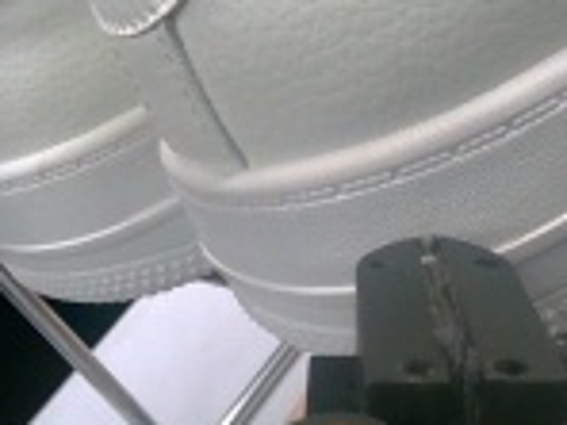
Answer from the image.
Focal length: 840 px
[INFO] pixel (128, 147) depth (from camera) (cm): 16.0
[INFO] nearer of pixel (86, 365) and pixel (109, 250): pixel (109, 250)
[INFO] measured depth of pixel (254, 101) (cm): 11.8
